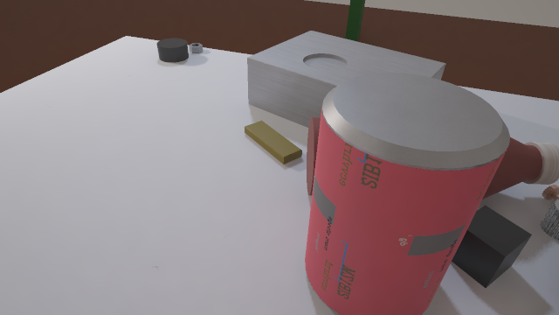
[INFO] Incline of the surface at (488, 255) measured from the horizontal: 90°
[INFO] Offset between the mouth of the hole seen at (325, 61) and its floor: 0.3 cm
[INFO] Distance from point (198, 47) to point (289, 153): 26.9 cm
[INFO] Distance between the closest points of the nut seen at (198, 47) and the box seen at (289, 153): 21.0 cm
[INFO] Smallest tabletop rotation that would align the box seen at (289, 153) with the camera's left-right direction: 53°
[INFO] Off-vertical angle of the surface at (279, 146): 89°
